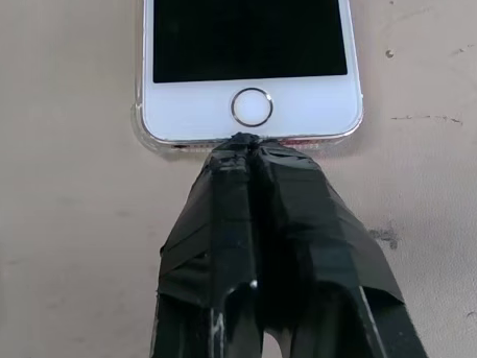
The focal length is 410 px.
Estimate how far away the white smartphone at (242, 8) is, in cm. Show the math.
Physical size ≈ 6.1 cm
Opposite edges: (143, 8), (349, 8)
Size in the image = 349 - 143 = 206 px
Depth = focal length × physical size / size in the image = 410 × 6.1 / 206 = 12.1 cm
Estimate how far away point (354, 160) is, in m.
0.114
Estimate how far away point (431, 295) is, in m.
0.106
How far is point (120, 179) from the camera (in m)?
0.118
